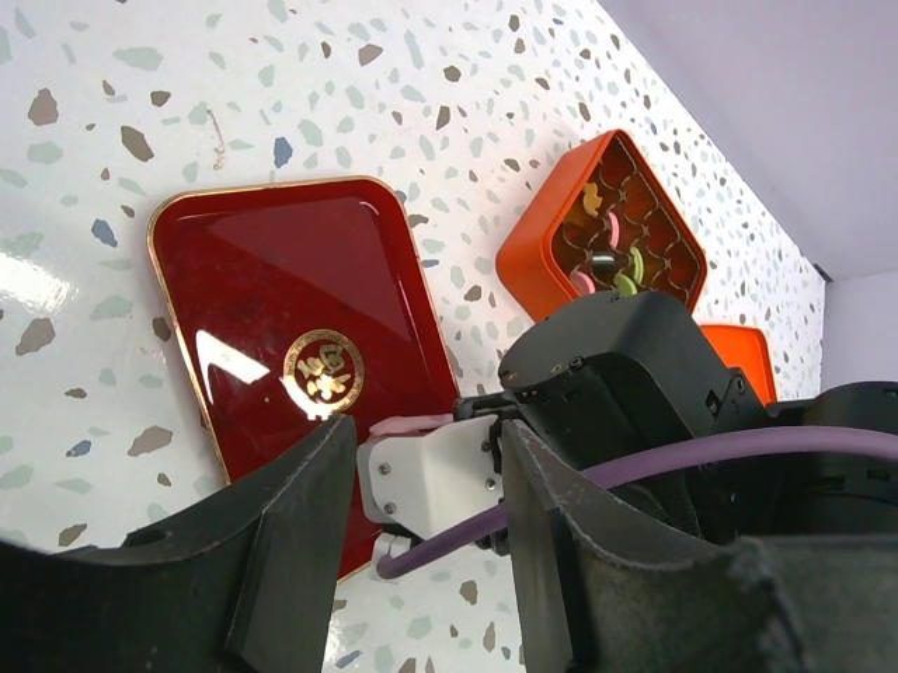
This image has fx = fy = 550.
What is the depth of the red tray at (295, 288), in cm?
35.5
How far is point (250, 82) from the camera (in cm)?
35.0
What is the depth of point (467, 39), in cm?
47.6
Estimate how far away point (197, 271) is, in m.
0.31
